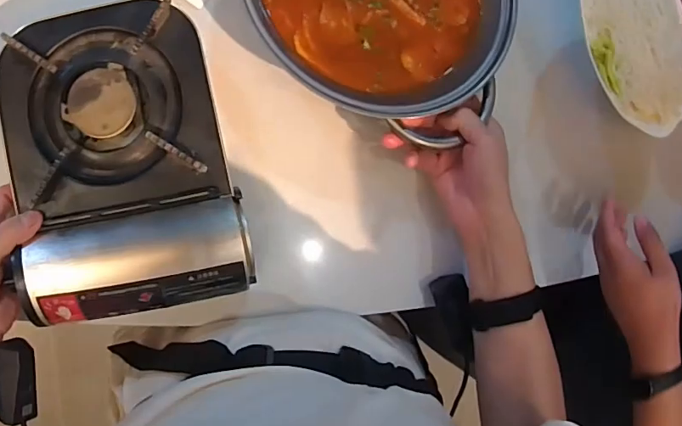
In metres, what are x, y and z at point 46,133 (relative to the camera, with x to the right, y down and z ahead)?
(-0.223, -0.057, 0.349)

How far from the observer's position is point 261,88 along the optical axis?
44.4 centimetres

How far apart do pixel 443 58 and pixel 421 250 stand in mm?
175

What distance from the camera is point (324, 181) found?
0.461 meters

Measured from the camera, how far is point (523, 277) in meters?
0.413

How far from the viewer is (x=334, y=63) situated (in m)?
0.422

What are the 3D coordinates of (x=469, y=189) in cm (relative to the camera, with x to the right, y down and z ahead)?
(10.7, -1.7, 42.8)

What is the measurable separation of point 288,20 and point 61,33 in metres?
0.187

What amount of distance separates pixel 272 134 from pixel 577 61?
352mm

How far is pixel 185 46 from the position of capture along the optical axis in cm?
37.0

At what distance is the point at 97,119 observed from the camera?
34.4cm

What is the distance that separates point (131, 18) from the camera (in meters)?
0.363

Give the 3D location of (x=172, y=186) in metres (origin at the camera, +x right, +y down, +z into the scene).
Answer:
(-0.125, -0.019, 0.377)

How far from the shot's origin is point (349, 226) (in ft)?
1.533

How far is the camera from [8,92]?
13.01 inches
